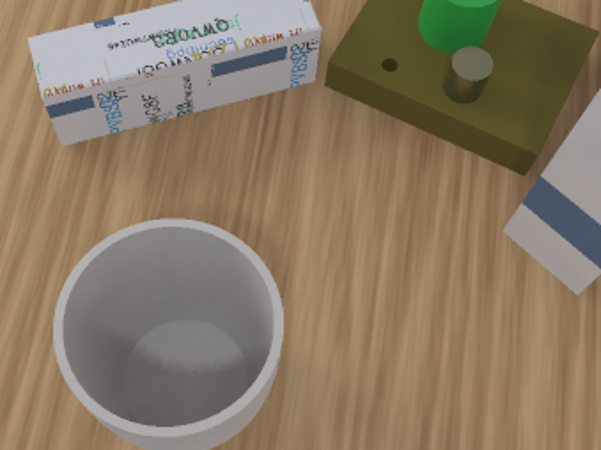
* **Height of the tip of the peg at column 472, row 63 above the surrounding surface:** 1.5 cm
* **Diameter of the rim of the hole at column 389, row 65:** 0.7 cm
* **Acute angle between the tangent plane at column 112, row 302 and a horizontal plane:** 84°
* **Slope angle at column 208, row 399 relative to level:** 0°
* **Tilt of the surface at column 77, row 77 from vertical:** 89°
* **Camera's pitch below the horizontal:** 63°
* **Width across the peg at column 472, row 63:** 1.6 cm
